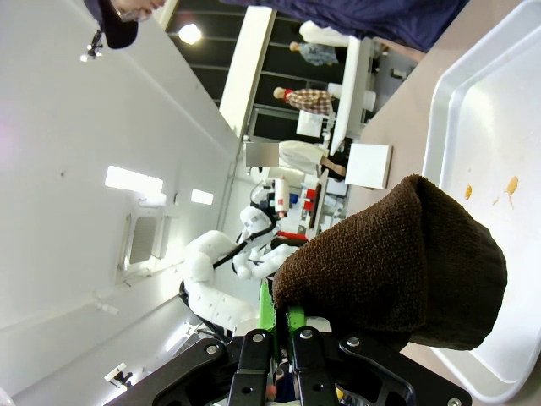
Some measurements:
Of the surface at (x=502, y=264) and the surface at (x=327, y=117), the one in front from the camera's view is the surface at (x=502, y=264).
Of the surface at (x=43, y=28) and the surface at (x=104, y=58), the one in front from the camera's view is the surface at (x=43, y=28).
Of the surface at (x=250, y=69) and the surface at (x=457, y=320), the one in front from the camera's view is the surface at (x=457, y=320).
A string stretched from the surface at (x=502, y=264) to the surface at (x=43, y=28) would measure 2.13 m.
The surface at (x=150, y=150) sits 2.93 m from the camera.
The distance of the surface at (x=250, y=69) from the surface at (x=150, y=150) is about 3.05 m.
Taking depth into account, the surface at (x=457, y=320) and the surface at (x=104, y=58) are 2.50 m apart.
